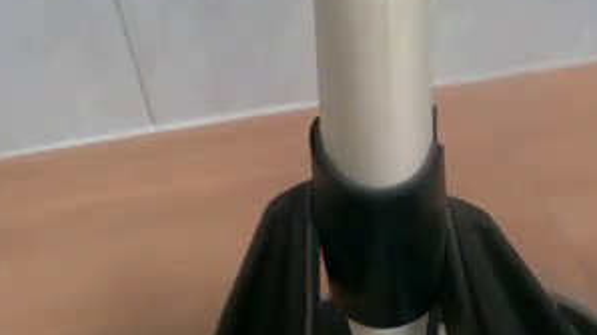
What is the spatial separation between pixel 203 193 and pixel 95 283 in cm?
12.4

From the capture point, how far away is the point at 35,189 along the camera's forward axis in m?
0.586

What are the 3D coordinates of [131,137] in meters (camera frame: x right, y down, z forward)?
(-0.161, -0.027, 0.642)

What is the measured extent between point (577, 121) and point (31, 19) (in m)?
0.509

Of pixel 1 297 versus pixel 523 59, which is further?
pixel 523 59

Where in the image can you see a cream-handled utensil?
(369, 15)

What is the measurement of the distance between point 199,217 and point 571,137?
1.154 ft

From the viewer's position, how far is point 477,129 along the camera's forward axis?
2.036ft

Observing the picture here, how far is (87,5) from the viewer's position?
59.0 centimetres

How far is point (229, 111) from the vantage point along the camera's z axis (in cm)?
67.2

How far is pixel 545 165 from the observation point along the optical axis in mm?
576

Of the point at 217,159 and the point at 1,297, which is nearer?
the point at 1,297

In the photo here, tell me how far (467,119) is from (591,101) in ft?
0.439

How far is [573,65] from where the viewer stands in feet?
2.349

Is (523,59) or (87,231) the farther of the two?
(523,59)

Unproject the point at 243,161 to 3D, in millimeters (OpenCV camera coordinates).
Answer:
(-50, -4, 601)

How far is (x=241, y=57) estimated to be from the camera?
0.642 meters

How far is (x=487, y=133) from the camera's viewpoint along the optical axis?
0.615m
